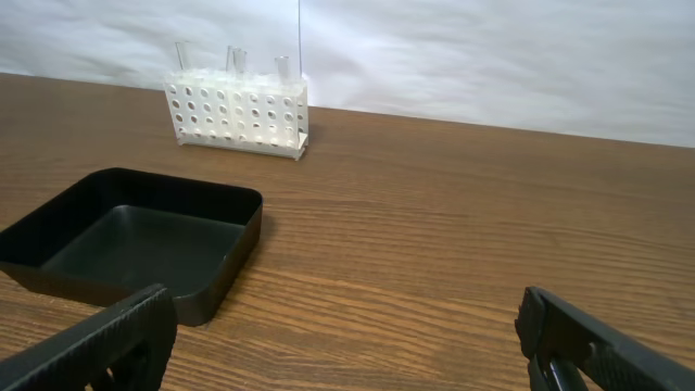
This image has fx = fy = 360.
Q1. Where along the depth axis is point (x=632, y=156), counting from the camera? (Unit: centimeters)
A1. About 52.4cm.

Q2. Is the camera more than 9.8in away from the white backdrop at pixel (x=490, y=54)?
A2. Yes.

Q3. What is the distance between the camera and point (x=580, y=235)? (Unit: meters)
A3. About 0.373m.

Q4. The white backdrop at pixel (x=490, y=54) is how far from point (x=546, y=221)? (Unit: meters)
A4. About 0.280m.

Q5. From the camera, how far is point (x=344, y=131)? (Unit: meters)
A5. About 0.546m.

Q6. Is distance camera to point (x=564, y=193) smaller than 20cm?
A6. No.

